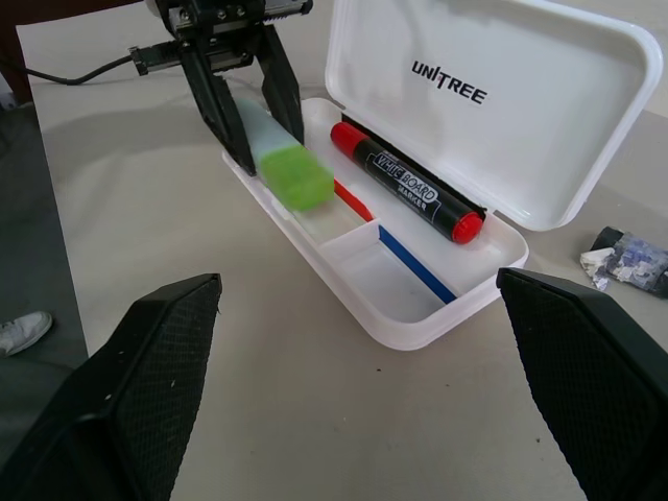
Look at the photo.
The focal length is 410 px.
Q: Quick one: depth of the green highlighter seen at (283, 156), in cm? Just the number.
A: 22.1
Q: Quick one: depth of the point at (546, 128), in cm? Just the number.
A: 18.7
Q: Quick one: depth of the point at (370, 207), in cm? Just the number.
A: 24.2
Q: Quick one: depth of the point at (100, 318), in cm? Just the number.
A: 19.8
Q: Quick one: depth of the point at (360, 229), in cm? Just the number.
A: 20.6
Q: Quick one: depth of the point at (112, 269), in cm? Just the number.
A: 22.0
